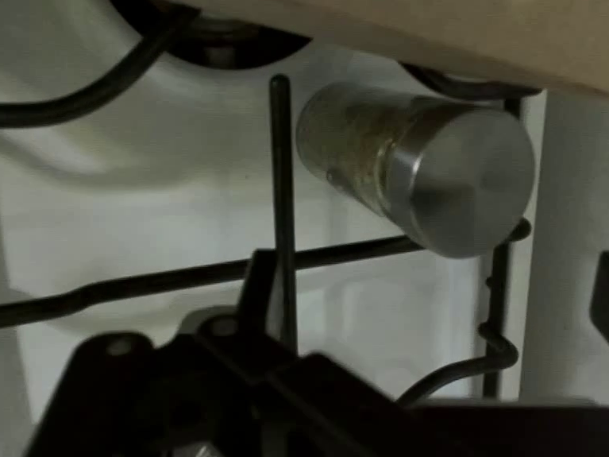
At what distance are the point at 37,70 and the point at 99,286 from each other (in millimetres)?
78

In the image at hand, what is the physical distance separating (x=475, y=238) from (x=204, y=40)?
126 mm

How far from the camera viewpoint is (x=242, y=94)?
0.755 ft

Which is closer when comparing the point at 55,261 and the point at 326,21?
the point at 326,21

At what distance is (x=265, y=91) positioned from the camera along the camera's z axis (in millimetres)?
233

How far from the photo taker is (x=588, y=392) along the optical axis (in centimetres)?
32.6

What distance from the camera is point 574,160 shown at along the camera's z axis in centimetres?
29.4

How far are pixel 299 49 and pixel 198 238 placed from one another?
87 millimetres

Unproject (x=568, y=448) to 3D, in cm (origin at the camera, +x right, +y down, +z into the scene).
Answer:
(3.9, 3.3, 8.6)

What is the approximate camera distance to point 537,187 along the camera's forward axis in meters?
0.318

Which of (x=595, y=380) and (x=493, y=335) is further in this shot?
(x=595, y=380)

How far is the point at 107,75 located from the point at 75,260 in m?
0.089

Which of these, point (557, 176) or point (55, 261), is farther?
point (557, 176)

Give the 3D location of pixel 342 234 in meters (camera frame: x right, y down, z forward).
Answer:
(0.017, 0.002, 0.262)

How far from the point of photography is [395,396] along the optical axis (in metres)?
0.297

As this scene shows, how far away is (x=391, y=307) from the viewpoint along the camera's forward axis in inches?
11.06

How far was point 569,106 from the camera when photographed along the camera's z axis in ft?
0.935
